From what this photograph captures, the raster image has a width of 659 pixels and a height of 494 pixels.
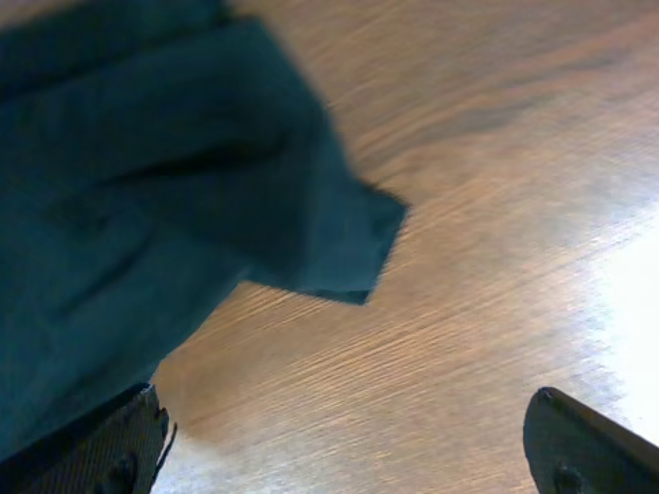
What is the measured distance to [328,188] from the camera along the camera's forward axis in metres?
0.221

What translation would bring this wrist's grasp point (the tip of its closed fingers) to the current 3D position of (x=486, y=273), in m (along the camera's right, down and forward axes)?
(0.075, -0.021, 0.122)

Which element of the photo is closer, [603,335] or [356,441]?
[603,335]

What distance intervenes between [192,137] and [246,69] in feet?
0.149

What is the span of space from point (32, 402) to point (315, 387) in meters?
0.197

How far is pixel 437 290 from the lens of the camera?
22.4 centimetres

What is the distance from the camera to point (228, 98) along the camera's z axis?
8.84 inches

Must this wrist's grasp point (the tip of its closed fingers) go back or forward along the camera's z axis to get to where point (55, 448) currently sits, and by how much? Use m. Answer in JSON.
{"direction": "back", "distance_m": 0.029}

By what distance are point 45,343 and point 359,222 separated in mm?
216

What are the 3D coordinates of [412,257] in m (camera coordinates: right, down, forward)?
(0.042, 0.005, 0.223)

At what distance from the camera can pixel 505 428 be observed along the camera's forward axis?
23.1 centimetres

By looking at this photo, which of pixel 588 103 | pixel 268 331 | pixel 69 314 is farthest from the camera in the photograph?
pixel 69 314

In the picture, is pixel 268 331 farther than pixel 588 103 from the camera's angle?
Yes

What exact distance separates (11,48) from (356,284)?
0.230m

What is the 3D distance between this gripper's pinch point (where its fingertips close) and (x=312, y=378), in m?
0.160

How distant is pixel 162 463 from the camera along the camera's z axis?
285 millimetres

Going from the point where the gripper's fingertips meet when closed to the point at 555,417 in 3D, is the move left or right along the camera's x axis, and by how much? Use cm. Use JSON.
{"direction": "right", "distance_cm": 4.0}

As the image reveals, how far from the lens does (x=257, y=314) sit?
24.9 cm

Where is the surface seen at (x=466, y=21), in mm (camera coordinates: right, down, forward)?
(61, -101, 196)

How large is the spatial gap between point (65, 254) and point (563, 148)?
0.904ft

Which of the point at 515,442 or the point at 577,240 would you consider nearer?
the point at 577,240

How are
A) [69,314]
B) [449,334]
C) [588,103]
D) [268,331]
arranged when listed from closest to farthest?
[588,103]
[449,334]
[268,331]
[69,314]

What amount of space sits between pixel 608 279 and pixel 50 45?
311 millimetres

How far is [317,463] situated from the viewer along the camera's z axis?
0.855ft

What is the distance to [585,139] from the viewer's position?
0.195m

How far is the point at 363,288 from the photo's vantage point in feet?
0.758

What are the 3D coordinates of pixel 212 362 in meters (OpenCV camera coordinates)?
(-0.068, 0.068, 0.262)
